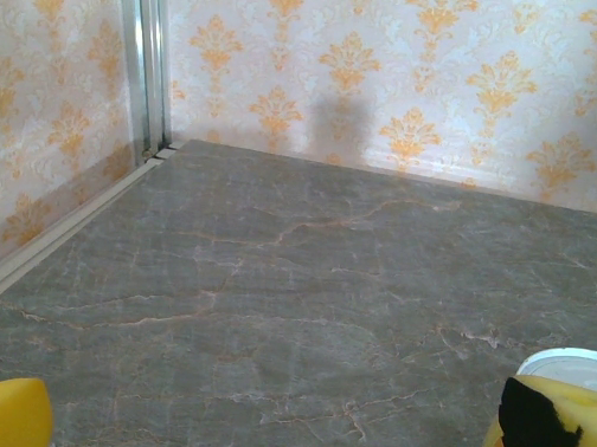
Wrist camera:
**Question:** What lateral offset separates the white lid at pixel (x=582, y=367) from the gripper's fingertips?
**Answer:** Right 124 mm

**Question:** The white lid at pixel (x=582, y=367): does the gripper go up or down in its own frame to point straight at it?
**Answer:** Down

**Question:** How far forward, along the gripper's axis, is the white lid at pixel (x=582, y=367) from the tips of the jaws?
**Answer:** 74 mm

